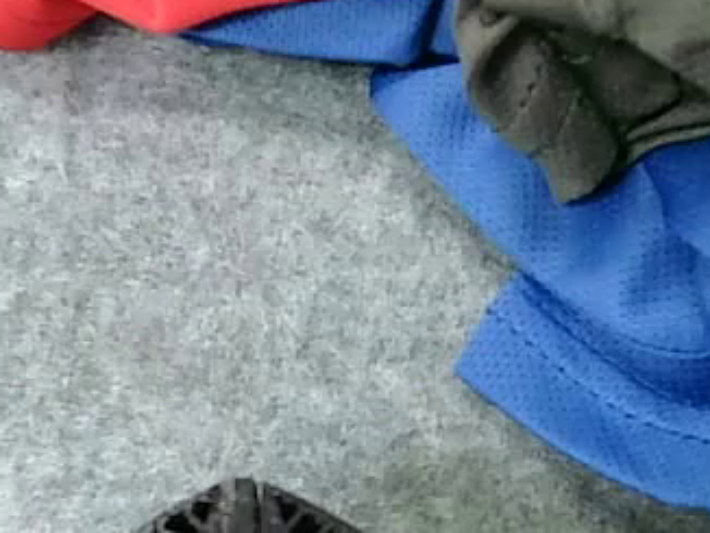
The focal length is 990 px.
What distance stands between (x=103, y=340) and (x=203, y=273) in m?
0.019

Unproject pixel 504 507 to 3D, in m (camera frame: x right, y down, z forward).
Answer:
(0.021, 0.034, 0.137)

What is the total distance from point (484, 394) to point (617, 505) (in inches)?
0.93

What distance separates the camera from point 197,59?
0.164 metres

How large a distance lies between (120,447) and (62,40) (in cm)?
7.0

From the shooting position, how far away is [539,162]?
13.0 centimetres

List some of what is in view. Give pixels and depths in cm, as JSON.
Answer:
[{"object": "blue shirt", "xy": [671, 338], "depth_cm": 12.0}]

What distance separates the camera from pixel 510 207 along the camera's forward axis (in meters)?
0.135

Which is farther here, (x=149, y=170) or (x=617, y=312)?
(x=149, y=170)

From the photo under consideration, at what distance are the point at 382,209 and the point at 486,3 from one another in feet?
0.134

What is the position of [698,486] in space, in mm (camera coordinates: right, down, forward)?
(39, 25, 115)

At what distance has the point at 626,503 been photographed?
5.37 inches

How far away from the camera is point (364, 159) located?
0.509 feet

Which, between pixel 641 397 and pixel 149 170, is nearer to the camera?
pixel 641 397

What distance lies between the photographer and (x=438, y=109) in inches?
5.60

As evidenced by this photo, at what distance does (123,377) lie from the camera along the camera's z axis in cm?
14.8

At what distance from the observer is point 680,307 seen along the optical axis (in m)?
0.120
